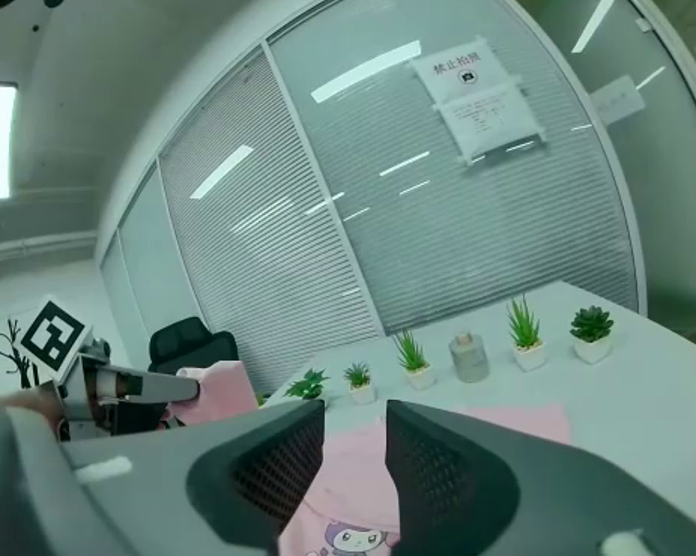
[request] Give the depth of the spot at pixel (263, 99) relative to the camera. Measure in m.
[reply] That's 0.947 m.
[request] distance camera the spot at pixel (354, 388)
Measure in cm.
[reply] Roughly 46.3 cm.
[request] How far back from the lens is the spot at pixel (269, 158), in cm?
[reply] I'd estimate 98.0 cm.
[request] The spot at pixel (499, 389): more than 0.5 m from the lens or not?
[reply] nope
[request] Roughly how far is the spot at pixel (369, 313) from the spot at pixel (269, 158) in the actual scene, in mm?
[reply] Straight line: 841 mm.
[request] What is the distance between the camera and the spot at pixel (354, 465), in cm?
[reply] Maybe 28.9 cm.
